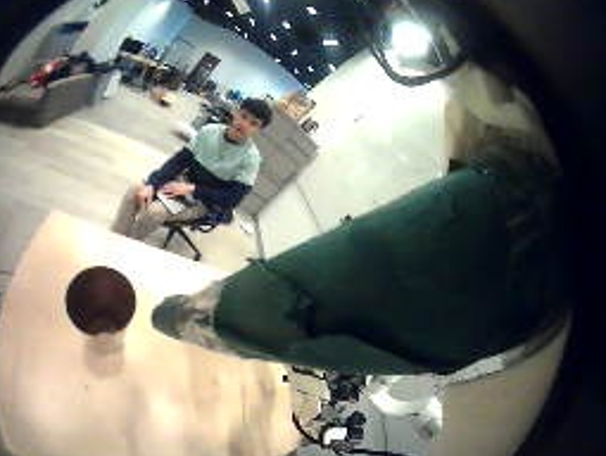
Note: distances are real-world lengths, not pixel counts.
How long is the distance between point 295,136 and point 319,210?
912 mm

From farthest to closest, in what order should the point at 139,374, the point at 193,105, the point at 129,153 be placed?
the point at 193,105
the point at 129,153
the point at 139,374

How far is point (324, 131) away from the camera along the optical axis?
7.396 ft

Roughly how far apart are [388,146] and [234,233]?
74.48 inches

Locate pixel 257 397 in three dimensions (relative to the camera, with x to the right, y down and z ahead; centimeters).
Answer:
(-11.3, 57.3, 41.8)

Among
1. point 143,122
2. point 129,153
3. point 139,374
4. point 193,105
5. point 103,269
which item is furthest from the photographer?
point 193,105

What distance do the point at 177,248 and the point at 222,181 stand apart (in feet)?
2.36

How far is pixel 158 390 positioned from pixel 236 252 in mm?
1632

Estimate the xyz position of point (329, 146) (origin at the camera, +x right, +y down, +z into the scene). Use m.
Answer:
(0.355, -1.010, 2.206)

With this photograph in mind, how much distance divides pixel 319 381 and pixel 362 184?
1.68 metres

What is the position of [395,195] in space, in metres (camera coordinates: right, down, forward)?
(0.760, -0.276, 1.448)

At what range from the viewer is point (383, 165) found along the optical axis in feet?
5.35

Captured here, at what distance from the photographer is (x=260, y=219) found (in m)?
2.43

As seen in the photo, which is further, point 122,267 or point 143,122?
point 143,122

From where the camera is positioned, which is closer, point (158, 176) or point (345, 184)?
point (158, 176)

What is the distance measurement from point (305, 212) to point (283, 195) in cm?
52.0

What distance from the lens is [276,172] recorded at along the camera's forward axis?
2249 millimetres

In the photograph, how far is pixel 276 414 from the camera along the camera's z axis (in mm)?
422

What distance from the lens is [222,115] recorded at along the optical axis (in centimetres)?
294.2

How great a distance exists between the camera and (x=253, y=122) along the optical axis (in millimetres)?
735

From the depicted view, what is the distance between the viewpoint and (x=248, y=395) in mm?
400

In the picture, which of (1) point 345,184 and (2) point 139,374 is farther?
(1) point 345,184

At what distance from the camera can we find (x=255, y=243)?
7.373ft
